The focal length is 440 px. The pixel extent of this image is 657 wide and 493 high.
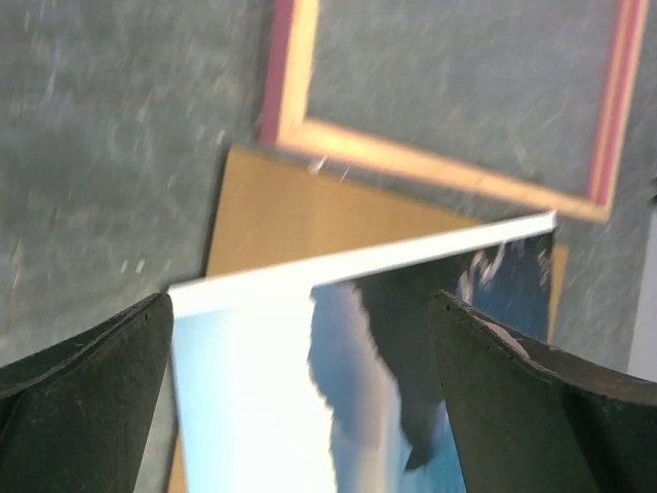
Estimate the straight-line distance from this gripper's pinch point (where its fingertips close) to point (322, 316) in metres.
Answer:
0.136

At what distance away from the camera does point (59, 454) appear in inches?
3.08

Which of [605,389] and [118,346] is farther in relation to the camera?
[118,346]

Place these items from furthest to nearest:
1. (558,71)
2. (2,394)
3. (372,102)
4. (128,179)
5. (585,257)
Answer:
(585,257), (558,71), (372,102), (128,179), (2,394)

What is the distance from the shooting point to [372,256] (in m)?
0.303

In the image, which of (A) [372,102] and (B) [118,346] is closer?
(B) [118,346]

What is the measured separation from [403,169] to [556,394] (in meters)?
0.252

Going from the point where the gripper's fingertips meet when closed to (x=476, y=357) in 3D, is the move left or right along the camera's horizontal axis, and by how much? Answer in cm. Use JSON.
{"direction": "right", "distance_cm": 4.6}

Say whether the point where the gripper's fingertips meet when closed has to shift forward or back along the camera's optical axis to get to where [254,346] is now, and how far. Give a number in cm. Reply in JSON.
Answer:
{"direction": "forward", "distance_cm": 10.5}

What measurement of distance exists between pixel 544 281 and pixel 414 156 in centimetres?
23.6

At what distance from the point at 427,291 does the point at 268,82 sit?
0.195 metres

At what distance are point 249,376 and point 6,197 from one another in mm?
152

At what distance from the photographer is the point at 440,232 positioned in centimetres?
34.6

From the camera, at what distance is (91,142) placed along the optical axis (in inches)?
7.52

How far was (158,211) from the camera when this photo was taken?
0.699 ft

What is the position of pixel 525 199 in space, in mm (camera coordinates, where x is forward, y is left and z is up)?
(392, -170, 40)

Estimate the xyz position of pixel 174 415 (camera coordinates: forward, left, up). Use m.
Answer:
(0.231, 0.083, -0.090)

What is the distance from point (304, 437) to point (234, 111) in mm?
205

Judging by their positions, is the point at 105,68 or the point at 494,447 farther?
the point at 105,68

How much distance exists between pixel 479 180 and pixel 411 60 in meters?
0.104

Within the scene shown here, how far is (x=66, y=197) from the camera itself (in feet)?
0.615

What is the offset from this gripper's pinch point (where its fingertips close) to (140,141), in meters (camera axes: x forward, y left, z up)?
(0.055, 0.079, 0.069)

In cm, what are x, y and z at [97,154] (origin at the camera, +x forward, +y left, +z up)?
(19.3, 10.4, 4.1)

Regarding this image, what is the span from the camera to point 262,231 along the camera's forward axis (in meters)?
0.247

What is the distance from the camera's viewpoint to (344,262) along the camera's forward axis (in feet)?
0.943

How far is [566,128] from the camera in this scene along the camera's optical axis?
0.457m

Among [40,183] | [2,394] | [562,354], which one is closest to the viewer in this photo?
[2,394]
